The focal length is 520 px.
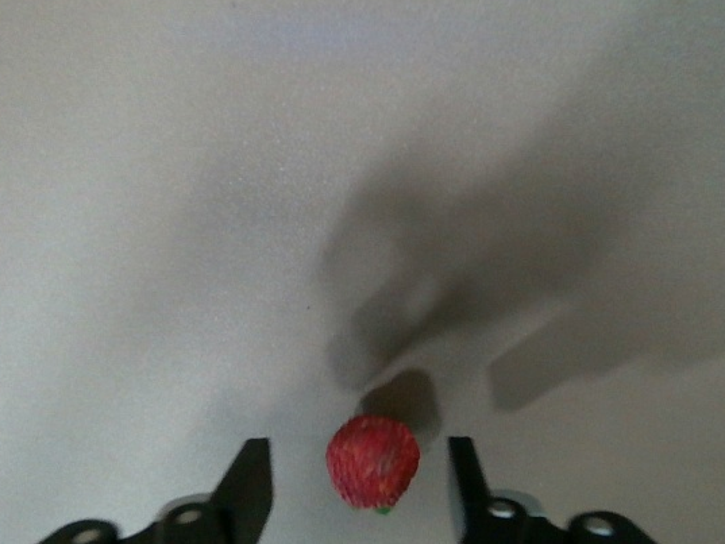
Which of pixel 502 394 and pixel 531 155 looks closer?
pixel 531 155

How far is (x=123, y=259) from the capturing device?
0.171 metres

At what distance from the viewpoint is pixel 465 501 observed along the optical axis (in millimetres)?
120

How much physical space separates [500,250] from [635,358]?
53mm

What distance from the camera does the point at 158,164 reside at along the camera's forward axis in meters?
0.154

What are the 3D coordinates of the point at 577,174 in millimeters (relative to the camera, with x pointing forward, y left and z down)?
(131, -55, -25)

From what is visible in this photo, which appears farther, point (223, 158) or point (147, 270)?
point (147, 270)

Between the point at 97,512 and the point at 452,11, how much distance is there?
239 mm

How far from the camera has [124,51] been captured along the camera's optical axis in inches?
5.58

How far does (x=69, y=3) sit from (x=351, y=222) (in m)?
0.092

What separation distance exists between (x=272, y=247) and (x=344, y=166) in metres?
0.034

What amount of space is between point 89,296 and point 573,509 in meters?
0.180

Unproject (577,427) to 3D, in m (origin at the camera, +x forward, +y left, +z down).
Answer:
(0.162, -0.068, 0.049)

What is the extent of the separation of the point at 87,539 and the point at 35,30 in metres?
0.128

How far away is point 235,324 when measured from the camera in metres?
0.173

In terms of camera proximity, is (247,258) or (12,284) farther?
(12,284)

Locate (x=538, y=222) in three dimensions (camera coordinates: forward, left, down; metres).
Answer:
(0.138, -0.047, -0.013)

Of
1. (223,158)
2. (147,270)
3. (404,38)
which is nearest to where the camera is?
(404,38)

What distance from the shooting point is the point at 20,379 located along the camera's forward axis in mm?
205

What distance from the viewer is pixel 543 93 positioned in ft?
0.408

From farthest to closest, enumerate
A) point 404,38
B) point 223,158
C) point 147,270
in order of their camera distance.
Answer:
point 147,270 > point 223,158 > point 404,38

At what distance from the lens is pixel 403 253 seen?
0.150 metres

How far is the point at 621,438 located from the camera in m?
0.161
